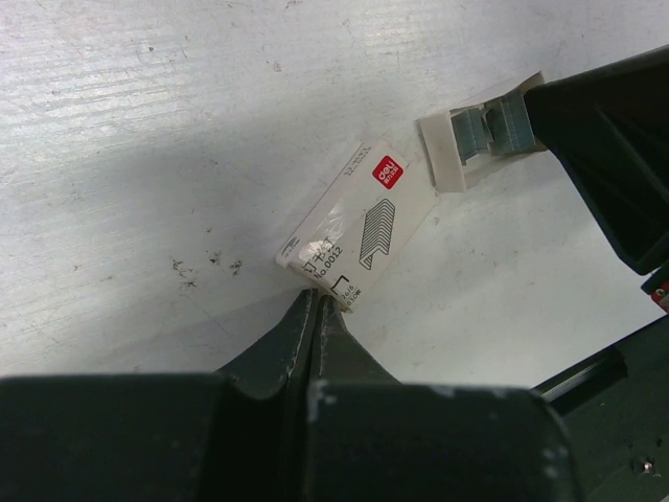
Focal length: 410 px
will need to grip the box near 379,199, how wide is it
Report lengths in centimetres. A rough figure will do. approximately 3 cm
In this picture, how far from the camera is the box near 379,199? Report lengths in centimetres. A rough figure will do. approximately 14 cm
